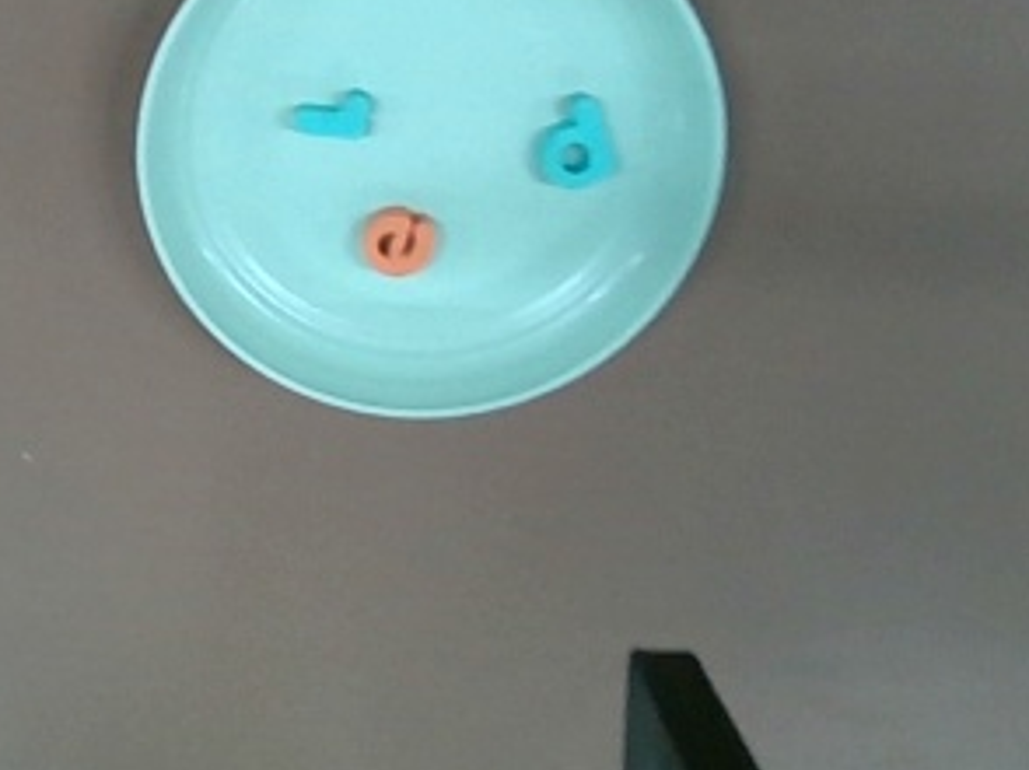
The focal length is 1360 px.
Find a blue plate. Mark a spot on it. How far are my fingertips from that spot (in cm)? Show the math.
Where the fingertips would meet: pixel (241, 680), depth ≈ 16.4 cm
Blue plate: pixel (449, 50), depth ≈ 46.5 cm
Forward = object depth − fingertip depth = 46.5 − 16.4 = 30.1 cm
Right of the fingertips ≈ 5.1 cm
Down from the fingertips ≈ -10.7 cm
Distance = √(forward² + right² + down²) = √(30.1² + 5.1² + (-10.7)²) = 32.3 cm
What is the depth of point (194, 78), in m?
0.460
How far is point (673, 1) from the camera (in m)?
0.440
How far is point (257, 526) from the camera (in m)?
0.547
